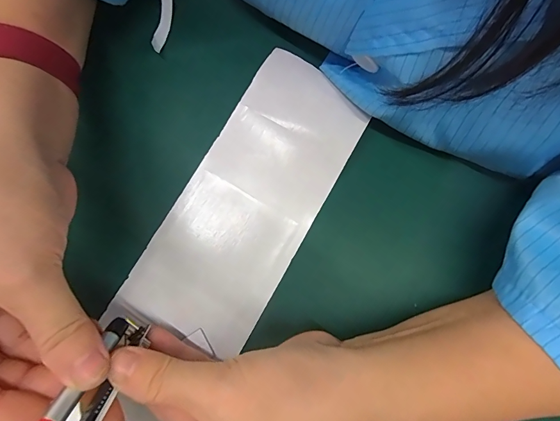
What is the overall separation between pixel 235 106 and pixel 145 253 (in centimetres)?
10.9

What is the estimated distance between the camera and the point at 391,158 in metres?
0.23

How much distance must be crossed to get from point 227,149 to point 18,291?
5.27 inches

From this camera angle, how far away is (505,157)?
193 mm

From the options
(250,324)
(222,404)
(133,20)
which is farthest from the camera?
(133,20)

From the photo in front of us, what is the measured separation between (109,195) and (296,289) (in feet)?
0.42

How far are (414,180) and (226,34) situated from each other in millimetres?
163

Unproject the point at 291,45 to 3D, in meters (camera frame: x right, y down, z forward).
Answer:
(0.008, -0.113, 0.240)

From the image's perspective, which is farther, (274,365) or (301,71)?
(301,71)

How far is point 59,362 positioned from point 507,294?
0.647ft

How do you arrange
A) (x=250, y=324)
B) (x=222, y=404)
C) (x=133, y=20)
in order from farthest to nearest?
(x=133, y=20) > (x=250, y=324) > (x=222, y=404)

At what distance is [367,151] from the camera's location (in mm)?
229

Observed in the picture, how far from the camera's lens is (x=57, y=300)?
14.8 cm

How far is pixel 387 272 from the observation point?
0.23 meters

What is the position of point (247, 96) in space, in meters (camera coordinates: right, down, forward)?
(-0.022, -0.076, 0.236)

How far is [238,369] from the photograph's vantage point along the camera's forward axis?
0.514 feet

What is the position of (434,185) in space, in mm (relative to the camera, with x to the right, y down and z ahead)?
(101, -17, 234)

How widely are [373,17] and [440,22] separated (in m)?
0.03

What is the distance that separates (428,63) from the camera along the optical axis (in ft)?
0.56

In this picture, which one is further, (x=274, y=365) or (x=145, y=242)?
(x=145, y=242)

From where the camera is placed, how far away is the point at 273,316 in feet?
0.71

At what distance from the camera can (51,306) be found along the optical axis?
14.6cm

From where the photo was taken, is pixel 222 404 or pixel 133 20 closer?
pixel 222 404
